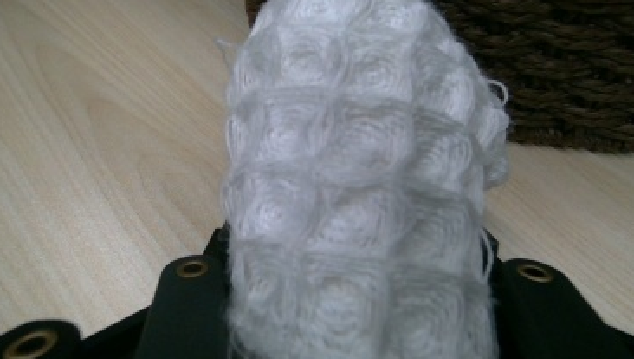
From where this photo was taken, how far away is the white knitted cloth @ (x=359, y=186)? A rough figure will do.
6 centimetres

How far into the scene is the spot at pixel (x=177, y=25), counting from the camera? A rough figure will do.
17 centimetres

Is the spot at pixel (x=376, y=110) more than 20 centimetres from where the picture was taken?
no

Compare the depth of the spot at pixel (x=316, y=47) and the spot at pixel (x=77, y=304); which is closer to the camera?
the spot at pixel (x=316, y=47)

how far the white knitted cloth @ (x=359, y=186) from the spot at pixel (x=518, y=288)
A rough figure will do.
4 centimetres

